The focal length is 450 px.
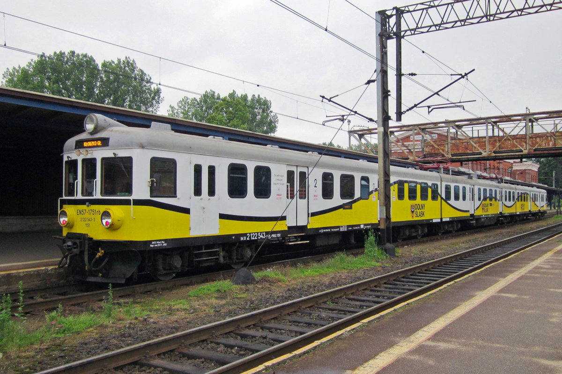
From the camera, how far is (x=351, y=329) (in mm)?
6195

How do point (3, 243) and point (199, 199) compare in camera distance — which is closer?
point (199, 199)

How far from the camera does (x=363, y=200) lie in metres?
15.6

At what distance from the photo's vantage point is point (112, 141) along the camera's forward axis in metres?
8.85

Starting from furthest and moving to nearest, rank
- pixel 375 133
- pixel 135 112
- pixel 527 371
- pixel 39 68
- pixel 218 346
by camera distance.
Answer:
pixel 39 68
pixel 375 133
pixel 135 112
pixel 218 346
pixel 527 371

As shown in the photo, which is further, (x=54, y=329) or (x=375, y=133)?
(x=375, y=133)

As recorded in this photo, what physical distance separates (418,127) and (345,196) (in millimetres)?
18789

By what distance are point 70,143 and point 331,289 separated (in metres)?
6.34

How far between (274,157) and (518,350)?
7556 mm

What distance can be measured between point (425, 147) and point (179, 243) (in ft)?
90.6

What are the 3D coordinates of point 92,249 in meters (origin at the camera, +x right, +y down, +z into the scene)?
(-3.75, 1.25, 8.85)

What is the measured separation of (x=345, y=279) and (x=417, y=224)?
10.7m

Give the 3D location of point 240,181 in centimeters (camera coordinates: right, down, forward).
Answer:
(-98, -13, 1066)

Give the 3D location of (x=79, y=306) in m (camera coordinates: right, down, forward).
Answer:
(-3.42, 2.04, 7.57)

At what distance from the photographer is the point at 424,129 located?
103 ft

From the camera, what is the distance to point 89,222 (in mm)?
8852

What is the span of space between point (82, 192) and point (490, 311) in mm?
7939

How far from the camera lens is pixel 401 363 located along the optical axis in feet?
16.1

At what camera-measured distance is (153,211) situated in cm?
877

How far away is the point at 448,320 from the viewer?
6.65m

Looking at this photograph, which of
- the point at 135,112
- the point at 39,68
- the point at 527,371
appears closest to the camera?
the point at 527,371

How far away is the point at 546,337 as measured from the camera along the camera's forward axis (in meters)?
5.86

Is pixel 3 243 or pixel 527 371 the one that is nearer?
pixel 527 371
